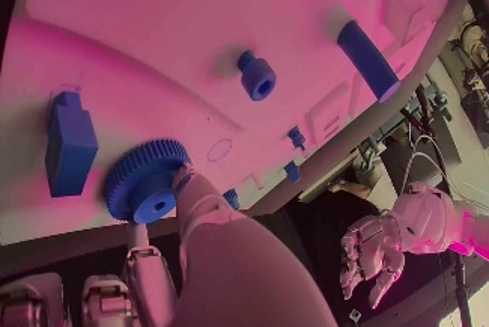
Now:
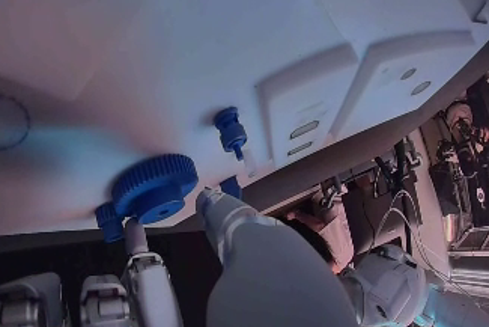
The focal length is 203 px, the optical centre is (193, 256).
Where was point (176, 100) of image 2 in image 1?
[276, 130]
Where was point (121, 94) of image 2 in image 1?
[259, 133]
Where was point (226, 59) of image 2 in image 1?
[296, 110]
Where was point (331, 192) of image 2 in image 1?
[369, 153]
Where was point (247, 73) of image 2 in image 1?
[303, 111]
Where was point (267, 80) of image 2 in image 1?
[310, 110]
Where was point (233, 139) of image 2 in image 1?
[300, 141]
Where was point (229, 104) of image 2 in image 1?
[295, 125]
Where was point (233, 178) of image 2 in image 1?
[292, 160]
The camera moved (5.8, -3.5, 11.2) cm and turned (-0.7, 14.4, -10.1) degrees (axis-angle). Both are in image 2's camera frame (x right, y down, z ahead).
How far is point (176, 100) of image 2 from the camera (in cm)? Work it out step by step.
In image 1: (276, 130)
Lens distortion: too large to triangulate
Depth by eye ≈ 7.7 cm
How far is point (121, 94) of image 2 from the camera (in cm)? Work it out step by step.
In image 1: (259, 133)
Lens distortion: too large to triangulate
Depth by eye ≈ 6.2 cm
